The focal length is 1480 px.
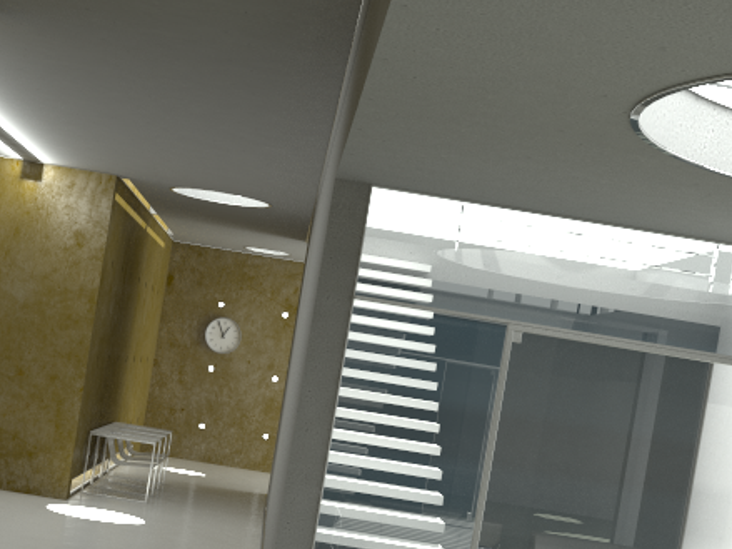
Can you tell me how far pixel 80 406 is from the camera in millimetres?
14696

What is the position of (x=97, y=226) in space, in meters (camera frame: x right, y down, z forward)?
(-2.69, -0.48, 14.79)

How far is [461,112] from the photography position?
5424 millimetres

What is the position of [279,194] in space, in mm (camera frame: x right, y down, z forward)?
(-836, -760, 14299)

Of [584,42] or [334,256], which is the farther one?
[334,256]

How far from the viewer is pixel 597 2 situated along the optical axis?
12.2 ft

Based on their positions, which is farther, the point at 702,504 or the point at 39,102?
the point at 39,102

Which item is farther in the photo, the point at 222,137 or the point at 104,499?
the point at 104,499

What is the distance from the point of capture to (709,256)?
786 cm

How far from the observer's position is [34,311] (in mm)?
14695

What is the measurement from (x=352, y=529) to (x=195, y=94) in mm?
3222

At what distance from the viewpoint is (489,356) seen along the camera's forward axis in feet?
25.5

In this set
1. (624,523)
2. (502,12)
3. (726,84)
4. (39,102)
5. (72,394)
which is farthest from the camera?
(72,394)

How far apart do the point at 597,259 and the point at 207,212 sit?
10.00 m

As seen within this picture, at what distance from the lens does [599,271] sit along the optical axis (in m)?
7.82

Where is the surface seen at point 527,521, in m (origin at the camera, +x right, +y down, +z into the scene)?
(0.84, 1.29, 7.68)

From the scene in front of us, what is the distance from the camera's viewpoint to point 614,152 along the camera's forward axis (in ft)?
18.9

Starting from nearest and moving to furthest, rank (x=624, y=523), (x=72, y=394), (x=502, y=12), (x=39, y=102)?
(x=502, y=12)
(x=624, y=523)
(x=39, y=102)
(x=72, y=394)

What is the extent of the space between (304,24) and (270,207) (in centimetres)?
858

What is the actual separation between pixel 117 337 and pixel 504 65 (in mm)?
13032

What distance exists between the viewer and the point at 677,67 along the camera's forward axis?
426 cm

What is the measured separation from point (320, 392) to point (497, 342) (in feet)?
3.15

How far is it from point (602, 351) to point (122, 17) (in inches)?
118
